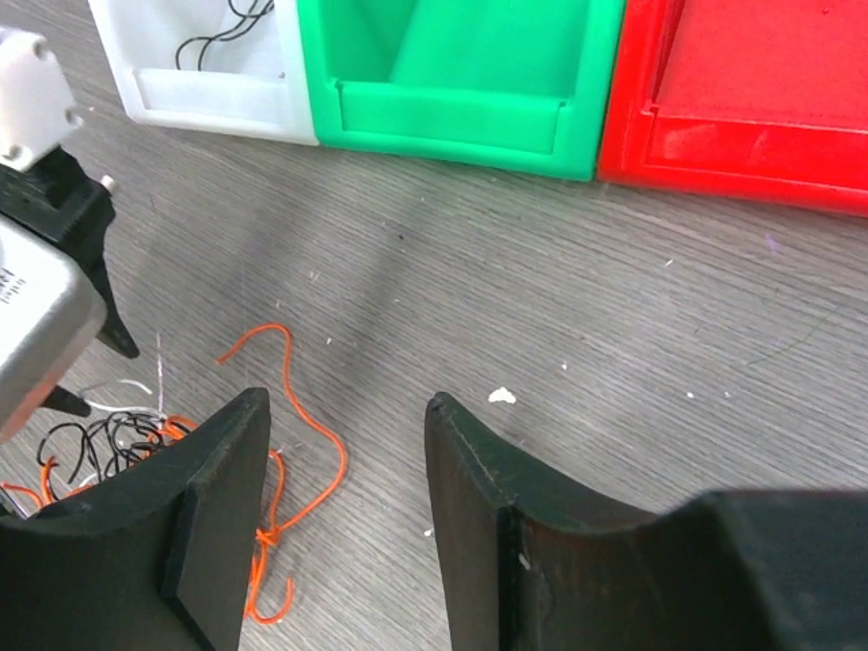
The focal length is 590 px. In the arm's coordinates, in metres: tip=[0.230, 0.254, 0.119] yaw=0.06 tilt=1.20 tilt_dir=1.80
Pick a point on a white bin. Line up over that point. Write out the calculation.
White bin: pixel (194, 82)
Going straight down, the gripper lands at: (445, 443)
Error right in the image ≈ -0.102 m
Error up in the image ≈ 0.170 m
Image right, in the arm's axes = (cos(yaw), sin(yaw)) = (cos(0.06), sin(0.06)) = (0.998, 0.060)
Image up, in the arm's axes = (-sin(yaw), cos(yaw)) = (-0.060, 0.998)
Move = error right × image right + error up × image up = -0.102 × (0.998, 0.060) + 0.170 × (-0.060, 0.998) = (-0.112, 0.164) m
Target = tip + move = (0.230, 0.254) + (-0.112, 0.164) = (0.118, 0.418) m
Distance to move = √((-0.112)² + 0.164²) = 0.199 m
Lined up to begin with (within 0.02 m)? 0.199 ≥ 0.02, so no
